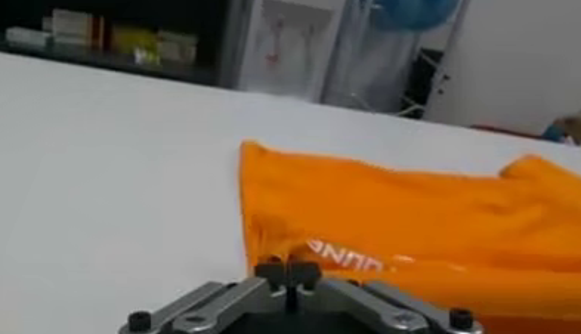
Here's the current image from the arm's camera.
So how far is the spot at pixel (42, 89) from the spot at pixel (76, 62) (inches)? 48.1 inches
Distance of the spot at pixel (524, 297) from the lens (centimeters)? 27.7 centimeters
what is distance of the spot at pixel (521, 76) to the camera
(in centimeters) 223.1 centimeters
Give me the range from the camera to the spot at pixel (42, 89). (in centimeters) 50.1 centimeters
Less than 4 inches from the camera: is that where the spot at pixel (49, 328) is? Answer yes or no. no
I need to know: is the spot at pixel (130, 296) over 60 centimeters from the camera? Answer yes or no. no
